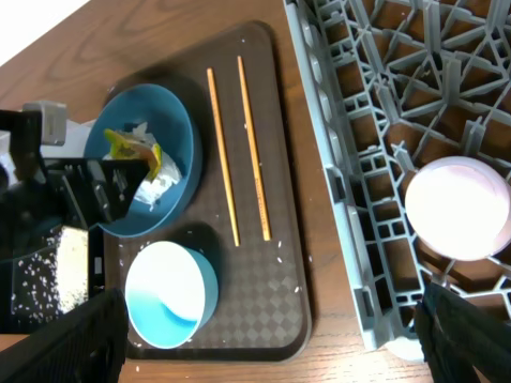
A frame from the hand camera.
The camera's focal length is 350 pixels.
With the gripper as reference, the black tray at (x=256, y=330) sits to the left.
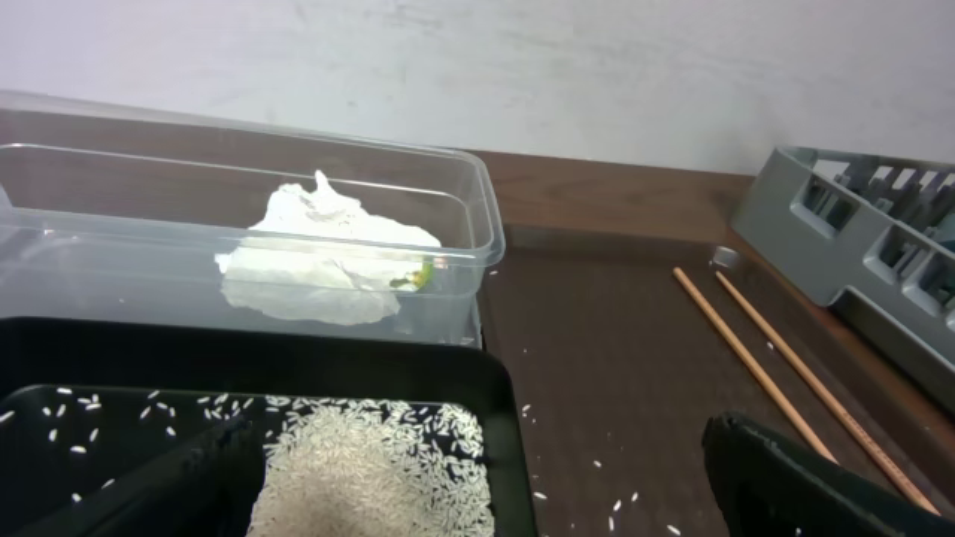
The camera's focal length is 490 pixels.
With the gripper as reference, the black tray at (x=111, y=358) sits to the left.
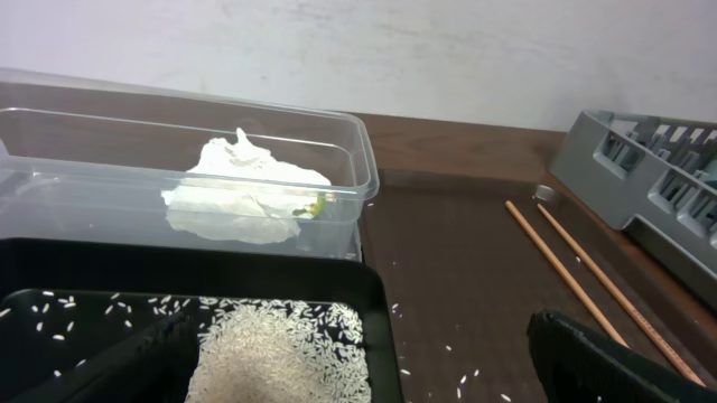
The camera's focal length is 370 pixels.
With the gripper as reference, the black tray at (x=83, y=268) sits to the left.
